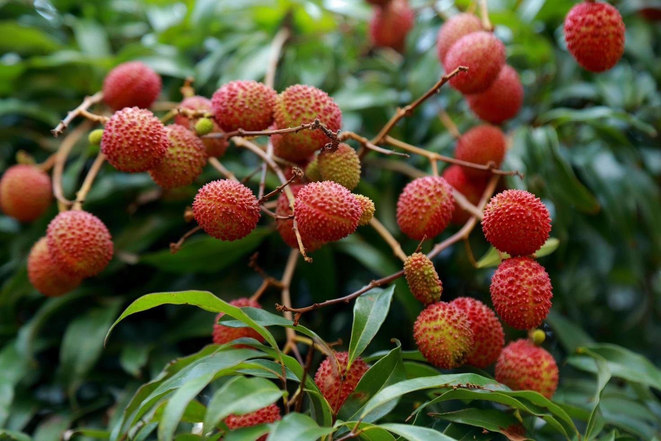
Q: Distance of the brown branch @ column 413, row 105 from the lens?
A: Around 38.3 cm.
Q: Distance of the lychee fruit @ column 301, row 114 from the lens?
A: Around 36.2 cm.
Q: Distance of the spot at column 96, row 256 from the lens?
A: Around 38.7 cm.
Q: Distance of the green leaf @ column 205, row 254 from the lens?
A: Around 45.4 cm.
